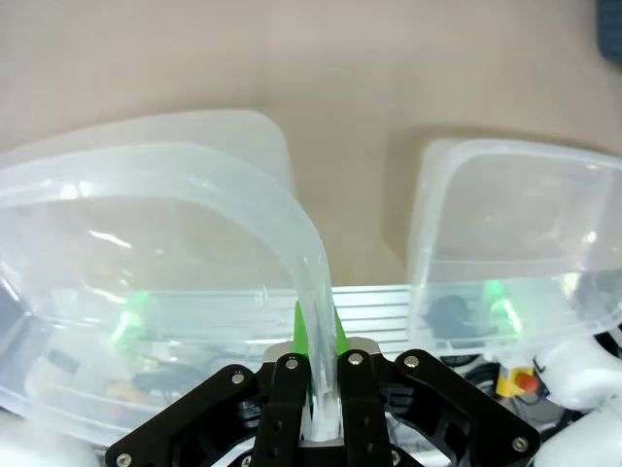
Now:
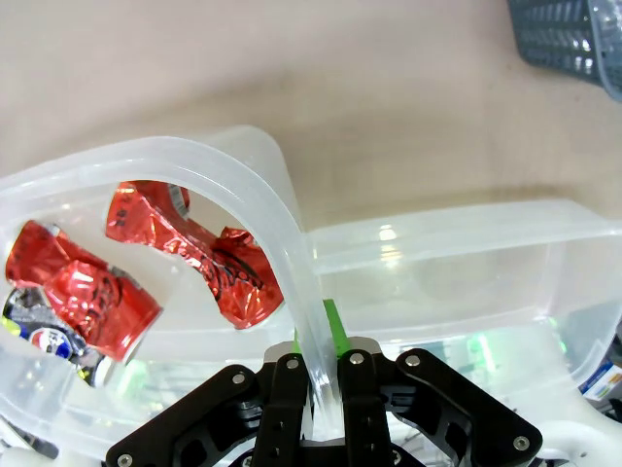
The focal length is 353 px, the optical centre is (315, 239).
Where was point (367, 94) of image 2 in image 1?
[499, 44]
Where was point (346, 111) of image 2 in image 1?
[482, 51]
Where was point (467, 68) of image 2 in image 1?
[565, 48]
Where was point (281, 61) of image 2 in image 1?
out of view
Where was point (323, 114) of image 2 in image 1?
[465, 47]
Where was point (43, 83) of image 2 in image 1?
out of view
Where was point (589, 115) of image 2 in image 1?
out of view
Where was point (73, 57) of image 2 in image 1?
out of view
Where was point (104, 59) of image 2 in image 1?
out of view
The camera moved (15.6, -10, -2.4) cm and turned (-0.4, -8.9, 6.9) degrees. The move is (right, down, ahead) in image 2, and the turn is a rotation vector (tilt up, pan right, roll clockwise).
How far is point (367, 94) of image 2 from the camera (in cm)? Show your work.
Match in image 1: (499, 44)
Lens distortion: too large to triangulate
Estimated depth ≈ 27.2 cm
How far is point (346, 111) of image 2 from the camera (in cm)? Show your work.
Match in image 1: (482, 51)
Lens distortion: too large to triangulate
Estimated depth ≈ 28.0 cm
